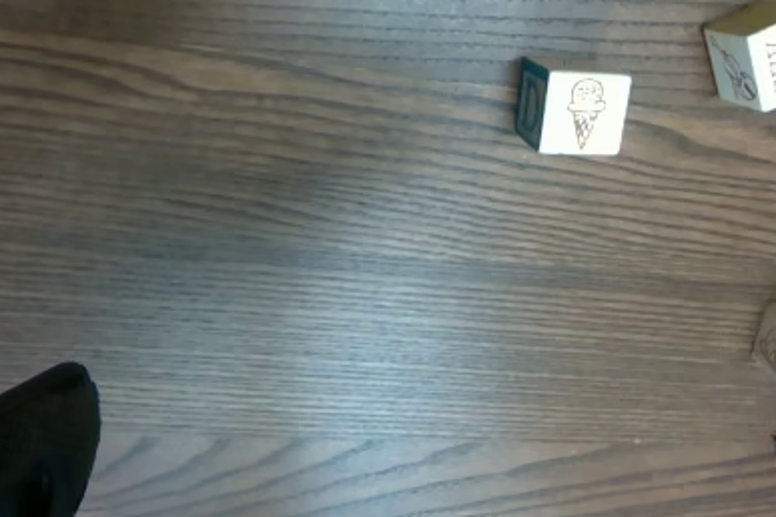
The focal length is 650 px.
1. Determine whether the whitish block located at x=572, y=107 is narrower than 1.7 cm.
no
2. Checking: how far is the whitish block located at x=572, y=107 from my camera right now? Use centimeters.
22.4 cm, roughly.
